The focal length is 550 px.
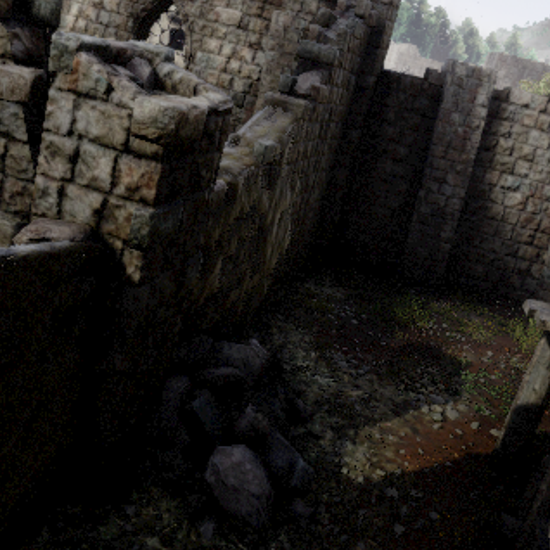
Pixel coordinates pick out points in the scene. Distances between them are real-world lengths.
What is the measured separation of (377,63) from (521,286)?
8030 mm

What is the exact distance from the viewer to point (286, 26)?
14042 mm

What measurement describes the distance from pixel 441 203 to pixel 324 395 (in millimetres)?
7984

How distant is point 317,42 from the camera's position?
1132 centimetres

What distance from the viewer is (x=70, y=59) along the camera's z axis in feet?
17.5

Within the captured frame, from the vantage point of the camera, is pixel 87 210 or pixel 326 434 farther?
pixel 326 434

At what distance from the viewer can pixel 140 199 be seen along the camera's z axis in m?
5.52

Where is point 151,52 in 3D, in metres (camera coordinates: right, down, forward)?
(-1.41, -2.59, 6.30)

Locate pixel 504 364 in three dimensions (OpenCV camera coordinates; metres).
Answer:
(5.00, 1.89, 11.91)

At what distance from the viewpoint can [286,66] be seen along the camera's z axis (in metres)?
14.4

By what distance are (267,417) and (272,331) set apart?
10.0 feet

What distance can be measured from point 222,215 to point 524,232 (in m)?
11.1

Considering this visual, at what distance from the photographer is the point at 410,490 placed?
298 inches

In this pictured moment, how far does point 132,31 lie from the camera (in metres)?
15.7

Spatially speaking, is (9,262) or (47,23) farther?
(47,23)

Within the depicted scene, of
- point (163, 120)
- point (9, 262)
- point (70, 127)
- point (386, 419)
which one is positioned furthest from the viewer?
point (386, 419)

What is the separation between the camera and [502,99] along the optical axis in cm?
1431

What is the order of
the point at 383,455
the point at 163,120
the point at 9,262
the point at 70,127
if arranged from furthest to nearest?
the point at 383,455 > the point at 70,127 > the point at 163,120 > the point at 9,262

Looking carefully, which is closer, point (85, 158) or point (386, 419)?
point (85, 158)

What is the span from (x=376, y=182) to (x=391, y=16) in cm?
463

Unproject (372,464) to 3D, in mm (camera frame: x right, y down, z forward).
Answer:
(1421, 2595, 8148)

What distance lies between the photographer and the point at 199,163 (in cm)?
607

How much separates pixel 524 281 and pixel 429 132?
214 inches
